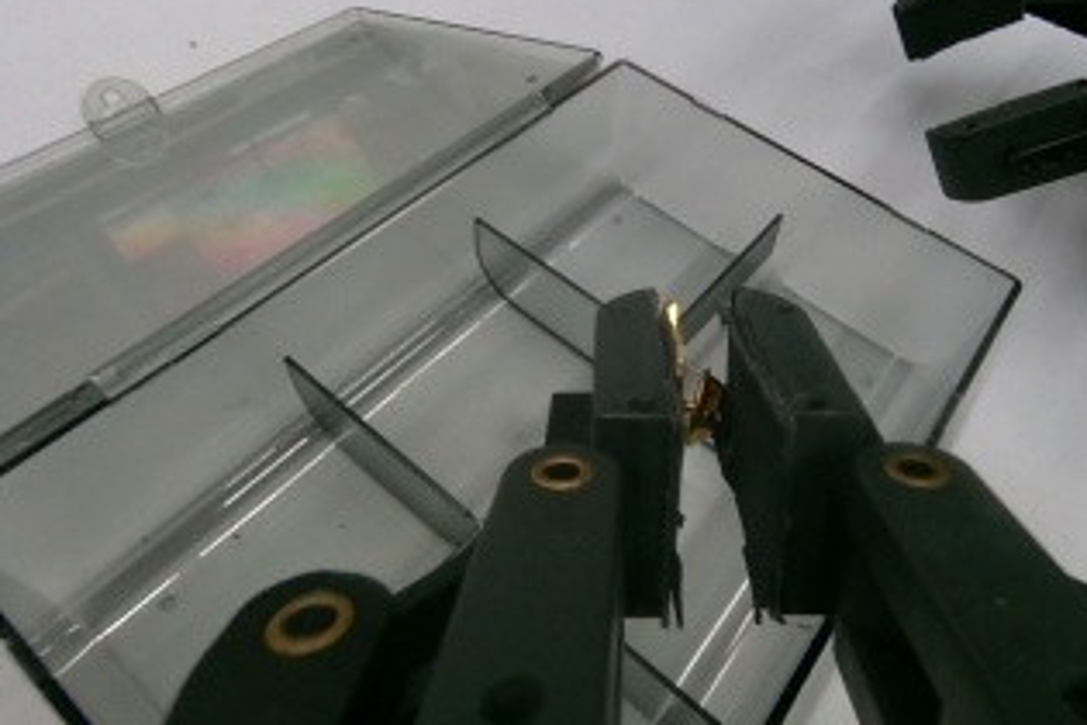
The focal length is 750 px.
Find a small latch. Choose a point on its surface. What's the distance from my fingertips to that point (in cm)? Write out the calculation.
Where the fingertips would meet: at (682, 361), depth ≈ 11.4 cm
Small latch: at (115, 105), depth ≈ 24.2 cm
Ahead = object depth − fingertip depth = 24.2 − 11.4 = 12.8 cm
Right of the fingertips ≈ -17.4 cm
Down from the fingertips ≈ -7.5 cm
Total distance = √(ahead² + right² + down²) = √(12.8² + (-17.4)² + (-7.5)²) = 22.9 cm
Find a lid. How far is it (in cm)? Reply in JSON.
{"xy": [91, 257], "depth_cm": 20.5}
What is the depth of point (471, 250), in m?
0.21
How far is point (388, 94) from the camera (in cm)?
26.1
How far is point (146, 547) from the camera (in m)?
0.16
